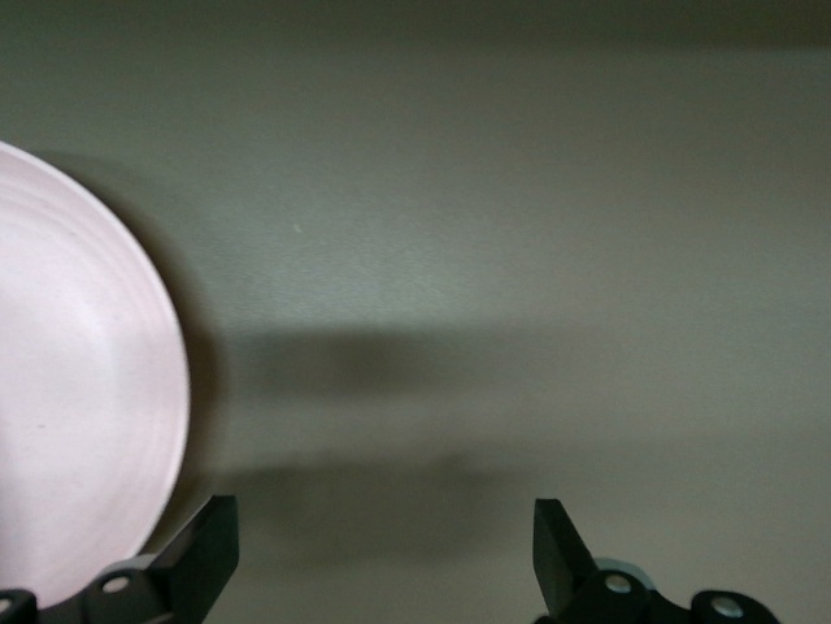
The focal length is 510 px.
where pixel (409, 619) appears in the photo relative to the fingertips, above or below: Below
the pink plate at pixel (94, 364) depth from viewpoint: 20.0cm
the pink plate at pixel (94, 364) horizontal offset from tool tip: Left 12.0cm
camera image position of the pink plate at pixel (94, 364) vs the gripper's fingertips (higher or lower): Higher
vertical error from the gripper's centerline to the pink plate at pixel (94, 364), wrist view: Up 4.0cm
